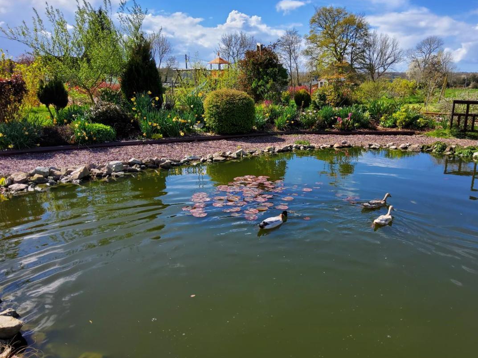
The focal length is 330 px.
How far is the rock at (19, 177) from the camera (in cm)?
681.6
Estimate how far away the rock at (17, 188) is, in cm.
655.1
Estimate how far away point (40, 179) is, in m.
6.922
